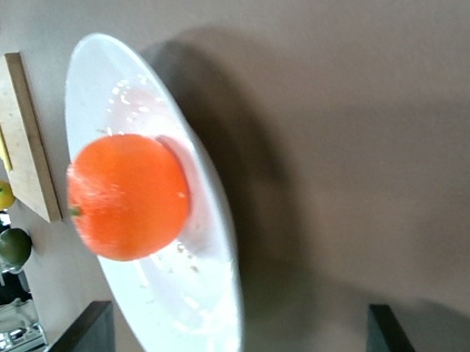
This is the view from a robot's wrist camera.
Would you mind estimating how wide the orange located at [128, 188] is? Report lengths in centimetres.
6.4
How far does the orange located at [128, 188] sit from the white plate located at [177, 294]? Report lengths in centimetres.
9.9
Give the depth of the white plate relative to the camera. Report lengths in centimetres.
28.8
